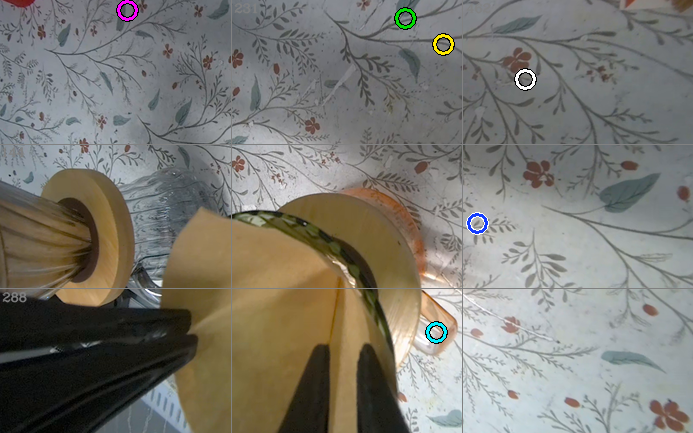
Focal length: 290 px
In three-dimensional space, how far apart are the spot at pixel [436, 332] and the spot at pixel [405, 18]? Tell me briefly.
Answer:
Around 21.3cm.
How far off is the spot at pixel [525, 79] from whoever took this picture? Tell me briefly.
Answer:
19.5cm from the camera.
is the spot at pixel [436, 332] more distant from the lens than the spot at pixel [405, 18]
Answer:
No
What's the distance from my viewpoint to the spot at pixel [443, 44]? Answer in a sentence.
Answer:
The spot at pixel [443, 44] sits about 21.0cm away.
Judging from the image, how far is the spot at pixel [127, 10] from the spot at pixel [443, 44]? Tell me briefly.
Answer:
roughly 35.7cm
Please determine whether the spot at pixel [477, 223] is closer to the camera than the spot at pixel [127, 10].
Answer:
Yes
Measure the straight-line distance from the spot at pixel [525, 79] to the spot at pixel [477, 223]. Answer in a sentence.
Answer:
That's roughly 10.0cm.
